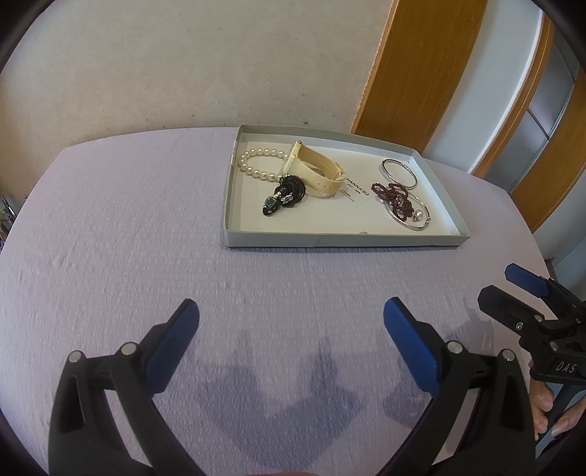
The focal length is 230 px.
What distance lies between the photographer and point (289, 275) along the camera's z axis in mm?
193

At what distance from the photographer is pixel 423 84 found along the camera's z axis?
256 millimetres

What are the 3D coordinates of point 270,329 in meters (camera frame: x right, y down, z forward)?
(-0.017, 0.069, 0.164)

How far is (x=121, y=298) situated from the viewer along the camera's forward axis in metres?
0.150

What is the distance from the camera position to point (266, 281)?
187 millimetres

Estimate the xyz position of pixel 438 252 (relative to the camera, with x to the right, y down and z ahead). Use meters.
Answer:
(0.184, 0.016, 0.239)

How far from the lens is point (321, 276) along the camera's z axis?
0.197 meters

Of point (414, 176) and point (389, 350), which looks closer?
point (389, 350)

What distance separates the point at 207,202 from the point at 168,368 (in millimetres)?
186

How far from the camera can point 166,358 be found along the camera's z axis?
0.226 ft

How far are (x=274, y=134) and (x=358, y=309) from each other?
10.00 inches

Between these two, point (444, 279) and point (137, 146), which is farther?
point (137, 146)

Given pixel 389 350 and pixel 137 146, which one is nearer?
pixel 389 350

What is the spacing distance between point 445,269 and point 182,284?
0.283 m

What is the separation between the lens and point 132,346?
0.062 meters

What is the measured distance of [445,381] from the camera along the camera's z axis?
4.9 centimetres

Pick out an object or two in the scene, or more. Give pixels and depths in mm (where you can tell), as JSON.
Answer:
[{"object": "shallow grey tray", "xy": [330, 240], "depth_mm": 200}, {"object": "green stone", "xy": [270, 202], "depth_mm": 221}, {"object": "dark red bead string", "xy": [394, 198]}, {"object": "pearl bracelet", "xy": [256, 172]}, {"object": "plain silver bangle", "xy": [399, 174]}, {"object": "plastered wall", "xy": [183, 66], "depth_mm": 235}]

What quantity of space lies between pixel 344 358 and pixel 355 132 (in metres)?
0.349
